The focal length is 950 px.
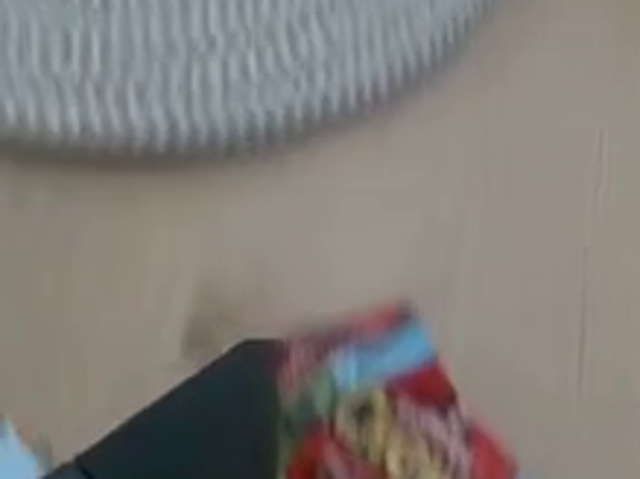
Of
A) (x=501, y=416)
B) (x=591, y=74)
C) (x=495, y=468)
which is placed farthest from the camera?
(x=591, y=74)

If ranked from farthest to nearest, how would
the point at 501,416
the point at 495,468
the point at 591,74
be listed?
the point at 591,74 → the point at 501,416 → the point at 495,468

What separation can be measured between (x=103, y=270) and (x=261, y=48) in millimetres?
55

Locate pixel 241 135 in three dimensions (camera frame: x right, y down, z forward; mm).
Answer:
(-15, -20, 189)

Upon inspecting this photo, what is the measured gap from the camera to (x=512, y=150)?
20.3 centimetres

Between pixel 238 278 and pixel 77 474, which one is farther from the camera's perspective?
pixel 238 278

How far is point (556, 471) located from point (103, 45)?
12.1 cm

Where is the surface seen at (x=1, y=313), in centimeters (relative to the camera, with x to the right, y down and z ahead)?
(-5.7, 1.3, 17.5)

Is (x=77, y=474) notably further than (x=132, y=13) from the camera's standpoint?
No

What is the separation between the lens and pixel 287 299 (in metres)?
0.183

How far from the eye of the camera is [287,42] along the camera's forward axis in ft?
0.648

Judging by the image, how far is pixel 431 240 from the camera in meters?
0.192

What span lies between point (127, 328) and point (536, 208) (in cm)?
8.7

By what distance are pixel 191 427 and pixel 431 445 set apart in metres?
0.083

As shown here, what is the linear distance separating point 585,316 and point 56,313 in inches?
4.05

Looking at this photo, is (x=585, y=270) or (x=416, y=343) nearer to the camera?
(x=416, y=343)

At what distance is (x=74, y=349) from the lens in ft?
0.571

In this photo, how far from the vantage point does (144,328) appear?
177 mm

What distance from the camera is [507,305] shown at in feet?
0.621

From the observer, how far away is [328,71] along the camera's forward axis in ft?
0.645

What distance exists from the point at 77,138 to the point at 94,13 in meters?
0.028

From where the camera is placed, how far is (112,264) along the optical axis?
0.181 meters

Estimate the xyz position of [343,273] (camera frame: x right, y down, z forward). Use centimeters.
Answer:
(0.5, 0.7, 18.7)
